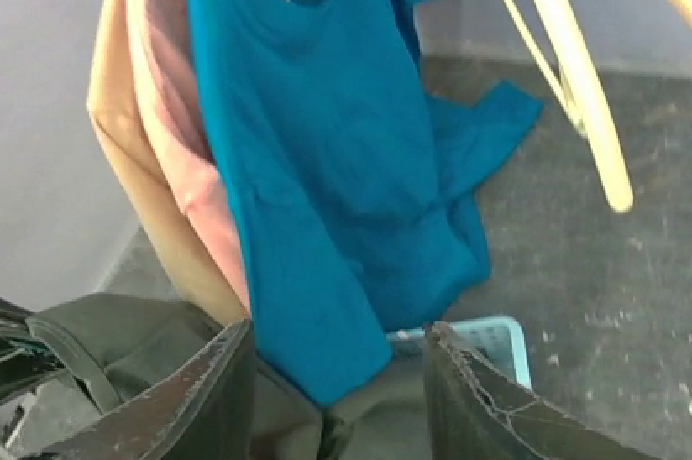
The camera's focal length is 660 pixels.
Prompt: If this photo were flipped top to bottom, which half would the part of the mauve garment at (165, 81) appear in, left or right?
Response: left

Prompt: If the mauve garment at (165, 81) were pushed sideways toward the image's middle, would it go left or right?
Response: right

